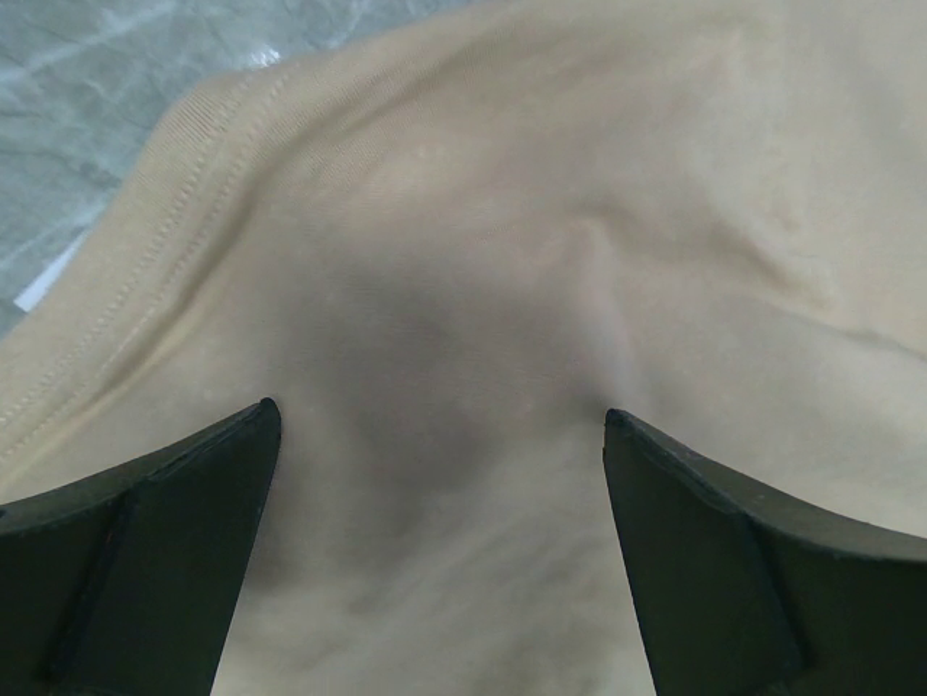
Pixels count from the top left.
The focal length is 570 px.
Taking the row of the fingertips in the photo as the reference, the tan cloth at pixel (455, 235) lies above it.
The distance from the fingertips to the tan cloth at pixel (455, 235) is 5.4 cm.
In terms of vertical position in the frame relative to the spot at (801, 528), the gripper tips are further up.
